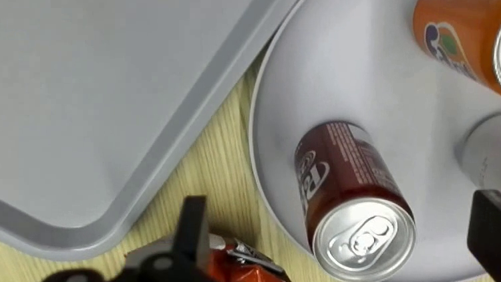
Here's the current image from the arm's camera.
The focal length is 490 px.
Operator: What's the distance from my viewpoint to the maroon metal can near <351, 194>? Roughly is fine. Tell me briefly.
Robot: The z-distance from the camera to the maroon metal can near <351, 194> is 25 centimeters.
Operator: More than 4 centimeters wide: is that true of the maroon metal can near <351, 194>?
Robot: yes
